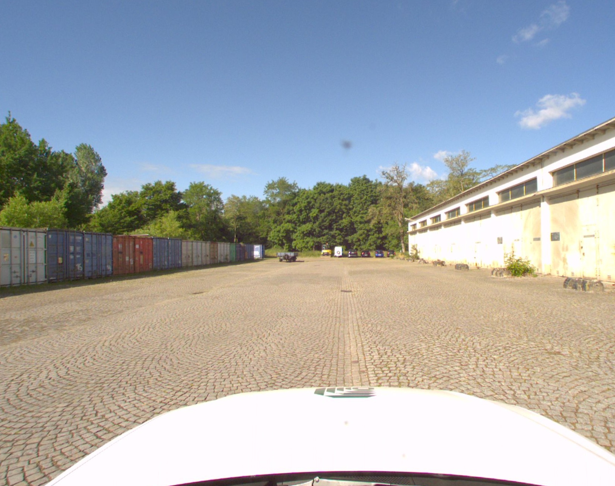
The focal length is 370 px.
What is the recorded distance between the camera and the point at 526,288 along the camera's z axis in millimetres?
11927

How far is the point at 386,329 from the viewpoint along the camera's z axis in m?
7.03

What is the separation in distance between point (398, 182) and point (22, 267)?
53501mm

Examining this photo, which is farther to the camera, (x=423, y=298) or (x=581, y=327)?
(x=423, y=298)

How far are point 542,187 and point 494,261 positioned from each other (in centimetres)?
717

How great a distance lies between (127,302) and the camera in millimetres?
12508

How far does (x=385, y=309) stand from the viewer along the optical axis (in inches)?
369

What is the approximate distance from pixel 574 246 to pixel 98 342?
55.4 ft

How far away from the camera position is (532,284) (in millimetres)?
13047

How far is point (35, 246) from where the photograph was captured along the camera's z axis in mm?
18020

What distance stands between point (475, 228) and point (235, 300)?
67.8 feet

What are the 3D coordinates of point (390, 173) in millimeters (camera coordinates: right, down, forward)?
(12611, -10189, 53811)

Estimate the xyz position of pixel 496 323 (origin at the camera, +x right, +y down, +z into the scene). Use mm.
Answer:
(3665, 1529, 6740)

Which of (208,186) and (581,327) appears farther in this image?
(208,186)

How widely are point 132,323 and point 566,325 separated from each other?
8.86 meters

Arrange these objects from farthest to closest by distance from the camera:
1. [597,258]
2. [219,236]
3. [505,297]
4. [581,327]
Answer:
[219,236] → [597,258] → [505,297] → [581,327]

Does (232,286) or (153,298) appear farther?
(232,286)

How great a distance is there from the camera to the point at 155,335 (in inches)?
277

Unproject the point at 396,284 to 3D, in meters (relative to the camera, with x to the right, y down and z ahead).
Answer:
(3.88, 1.78, 15.40)

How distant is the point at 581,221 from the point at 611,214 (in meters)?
1.71

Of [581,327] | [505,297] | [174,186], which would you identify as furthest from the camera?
[174,186]

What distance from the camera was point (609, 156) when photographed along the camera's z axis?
41.0 ft

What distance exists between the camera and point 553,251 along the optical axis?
1609 centimetres
